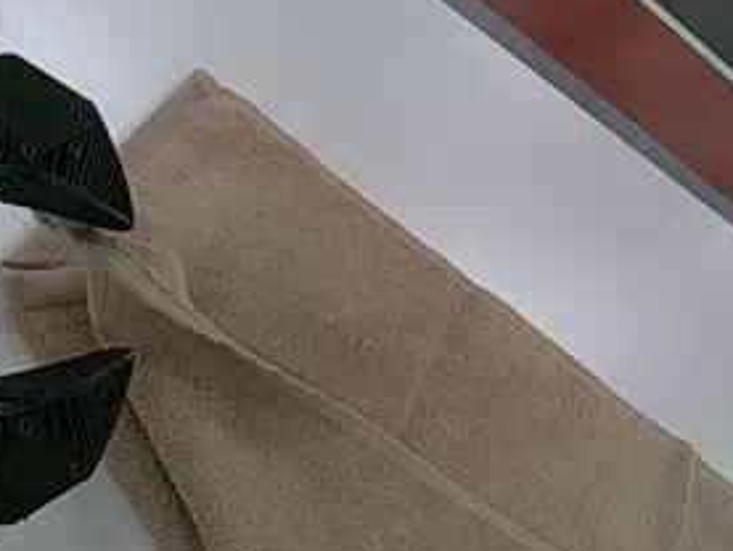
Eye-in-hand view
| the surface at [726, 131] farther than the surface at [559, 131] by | 2.196 m |
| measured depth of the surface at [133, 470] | 0.223 m |
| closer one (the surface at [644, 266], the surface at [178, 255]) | The surface at [178, 255] |
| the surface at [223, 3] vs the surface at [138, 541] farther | The surface at [223, 3] |
